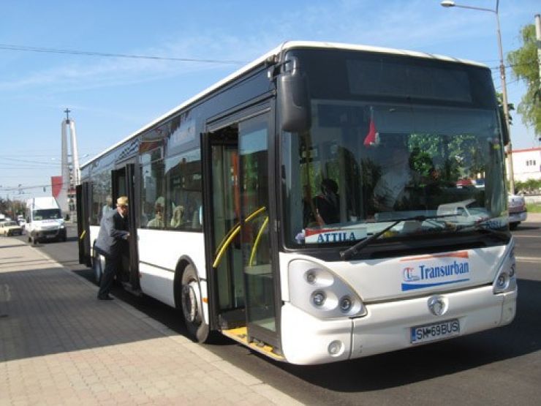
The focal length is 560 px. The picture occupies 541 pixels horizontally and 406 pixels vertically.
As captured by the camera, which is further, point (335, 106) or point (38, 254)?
point (38, 254)

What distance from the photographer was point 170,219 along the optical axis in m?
7.49

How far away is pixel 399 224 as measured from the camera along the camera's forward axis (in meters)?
4.63

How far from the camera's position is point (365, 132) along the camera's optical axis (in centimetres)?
467

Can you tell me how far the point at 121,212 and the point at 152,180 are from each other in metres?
1.80

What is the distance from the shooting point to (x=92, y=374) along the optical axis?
5387mm

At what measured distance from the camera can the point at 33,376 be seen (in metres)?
5.44

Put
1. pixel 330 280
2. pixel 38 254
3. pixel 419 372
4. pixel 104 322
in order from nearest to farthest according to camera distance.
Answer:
pixel 330 280 → pixel 419 372 → pixel 104 322 → pixel 38 254

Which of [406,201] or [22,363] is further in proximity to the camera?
[22,363]

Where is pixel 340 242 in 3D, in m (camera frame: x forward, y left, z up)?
(4.44, -0.56, -0.31)

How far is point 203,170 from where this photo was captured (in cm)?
612

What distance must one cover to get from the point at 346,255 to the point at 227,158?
2.18 metres

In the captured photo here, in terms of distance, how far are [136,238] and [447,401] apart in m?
6.06

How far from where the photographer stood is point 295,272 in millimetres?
4406

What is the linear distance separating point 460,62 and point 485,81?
0.32m

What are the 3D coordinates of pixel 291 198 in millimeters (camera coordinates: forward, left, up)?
(4480, -167, 35)

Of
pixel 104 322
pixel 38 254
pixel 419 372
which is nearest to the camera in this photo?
pixel 419 372

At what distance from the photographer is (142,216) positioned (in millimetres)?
8820

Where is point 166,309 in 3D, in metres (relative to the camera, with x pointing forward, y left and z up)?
(9.56, 1.78, -1.82)

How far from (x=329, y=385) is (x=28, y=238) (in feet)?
129

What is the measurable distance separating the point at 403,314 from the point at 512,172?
28.0 meters

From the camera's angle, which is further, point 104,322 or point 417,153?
point 104,322

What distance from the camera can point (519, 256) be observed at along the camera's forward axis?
12641 mm
